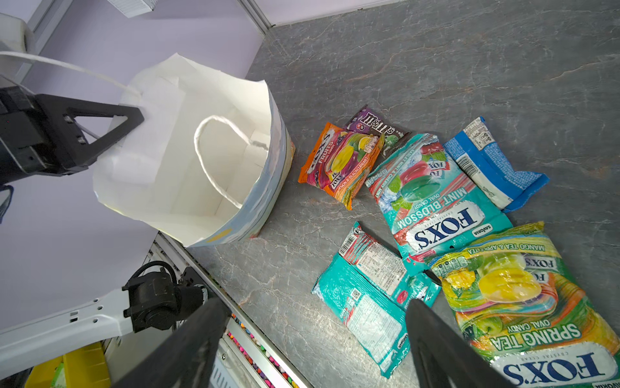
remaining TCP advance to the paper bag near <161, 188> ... 7.9 inches.
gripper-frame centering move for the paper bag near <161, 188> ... 8.2 inches to the left, 1.8 inches down.
